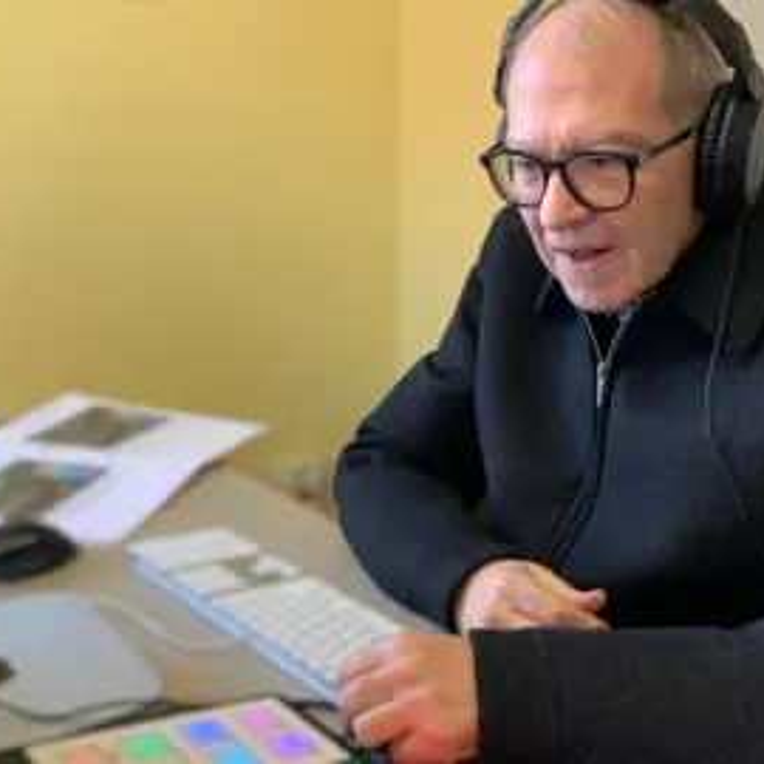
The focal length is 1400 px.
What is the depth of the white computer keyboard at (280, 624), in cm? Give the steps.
Endpoints: (127, 546), (335, 684)
True size ≈ 20.8 cm
Size in the image = √((335 − 127)² + (684 − 546)²) = 250 px
Distance from the camera = focal length × true size / size in the image = 1400 × 20.8 / 250 = 116.5 cm
